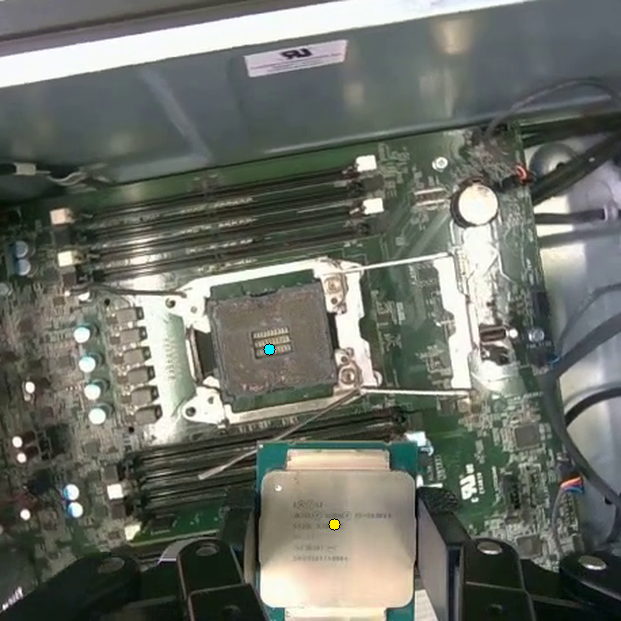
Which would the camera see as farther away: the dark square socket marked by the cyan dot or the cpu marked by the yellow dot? The dark square socket.
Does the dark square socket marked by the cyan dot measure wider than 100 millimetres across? No.
